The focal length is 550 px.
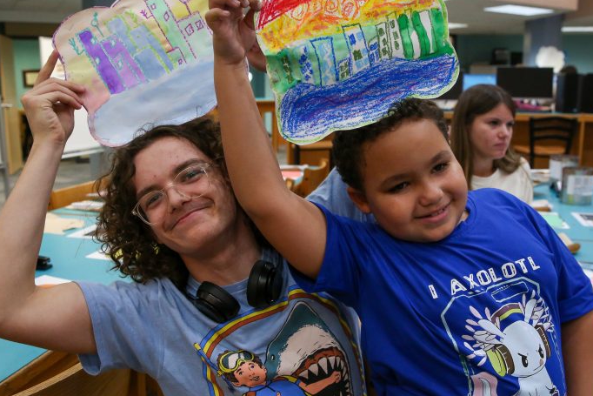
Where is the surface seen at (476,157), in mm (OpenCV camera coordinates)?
(852, -189, 2615)

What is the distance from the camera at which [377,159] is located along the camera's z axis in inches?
38.5

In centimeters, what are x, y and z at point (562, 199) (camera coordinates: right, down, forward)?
(162, 1, 336)

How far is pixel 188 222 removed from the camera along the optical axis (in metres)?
1.03

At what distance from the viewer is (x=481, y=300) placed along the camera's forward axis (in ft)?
3.17

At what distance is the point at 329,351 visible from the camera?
1.09m

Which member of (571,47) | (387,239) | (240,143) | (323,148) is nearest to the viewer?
(240,143)

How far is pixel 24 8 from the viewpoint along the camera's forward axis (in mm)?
9930

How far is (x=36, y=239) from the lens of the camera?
1.00m

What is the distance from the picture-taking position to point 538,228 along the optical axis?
1116 mm

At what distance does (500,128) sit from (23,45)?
38.6 ft

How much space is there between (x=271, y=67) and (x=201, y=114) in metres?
0.25

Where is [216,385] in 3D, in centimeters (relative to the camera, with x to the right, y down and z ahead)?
(-15, 35, 104)

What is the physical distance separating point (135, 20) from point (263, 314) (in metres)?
0.60

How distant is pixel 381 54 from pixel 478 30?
47.5ft

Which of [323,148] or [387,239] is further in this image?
[323,148]

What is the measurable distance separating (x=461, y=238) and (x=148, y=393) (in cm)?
212

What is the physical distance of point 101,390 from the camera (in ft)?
4.10

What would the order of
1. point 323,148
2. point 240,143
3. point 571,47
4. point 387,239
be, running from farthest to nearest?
1. point 571,47
2. point 323,148
3. point 387,239
4. point 240,143

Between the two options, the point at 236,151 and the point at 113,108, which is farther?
the point at 113,108

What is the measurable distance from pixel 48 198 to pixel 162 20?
393 millimetres

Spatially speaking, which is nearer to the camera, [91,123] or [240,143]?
[240,143]

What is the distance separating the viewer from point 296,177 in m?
3.74
